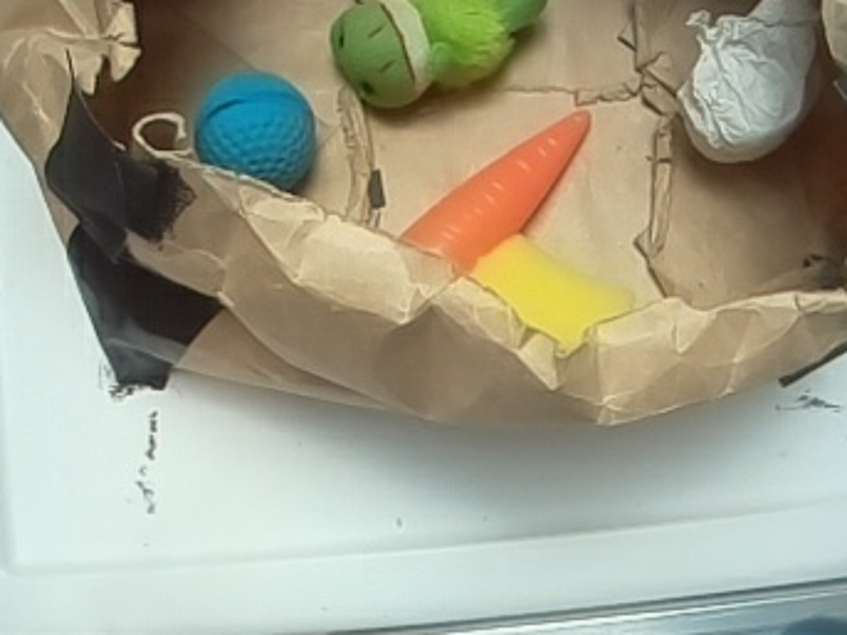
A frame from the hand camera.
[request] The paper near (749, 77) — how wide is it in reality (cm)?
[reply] 3.6 cm
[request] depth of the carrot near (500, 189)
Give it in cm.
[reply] 29.1 cm
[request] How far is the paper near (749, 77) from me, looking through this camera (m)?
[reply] 0.254 m
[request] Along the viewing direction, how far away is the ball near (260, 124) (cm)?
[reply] 27.0 cm
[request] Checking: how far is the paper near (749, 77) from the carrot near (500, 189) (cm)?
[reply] 8.9 cm
